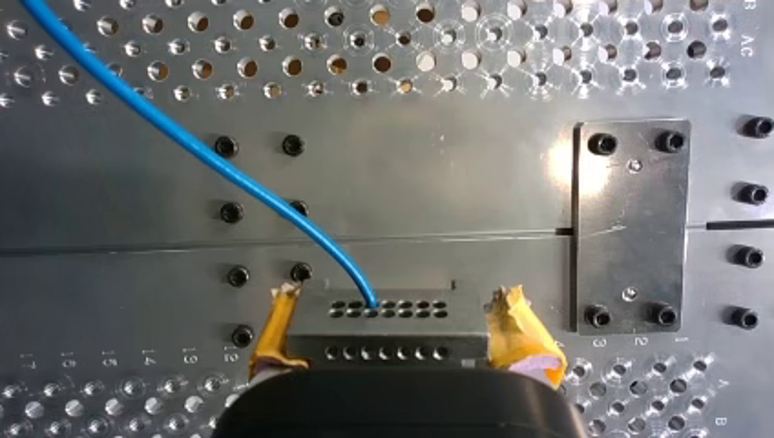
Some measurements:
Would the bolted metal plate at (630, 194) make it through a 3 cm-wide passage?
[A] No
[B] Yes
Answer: A
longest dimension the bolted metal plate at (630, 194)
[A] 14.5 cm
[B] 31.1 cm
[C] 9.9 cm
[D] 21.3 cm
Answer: C
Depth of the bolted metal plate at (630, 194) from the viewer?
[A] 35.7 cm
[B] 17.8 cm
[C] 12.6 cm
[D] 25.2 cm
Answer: D
